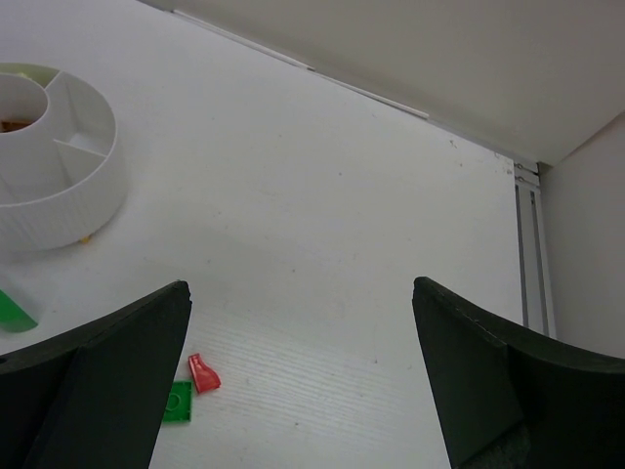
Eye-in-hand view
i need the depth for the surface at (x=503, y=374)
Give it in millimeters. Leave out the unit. 77
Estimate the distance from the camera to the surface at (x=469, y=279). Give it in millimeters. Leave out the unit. 471
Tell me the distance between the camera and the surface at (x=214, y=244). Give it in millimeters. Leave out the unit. 399
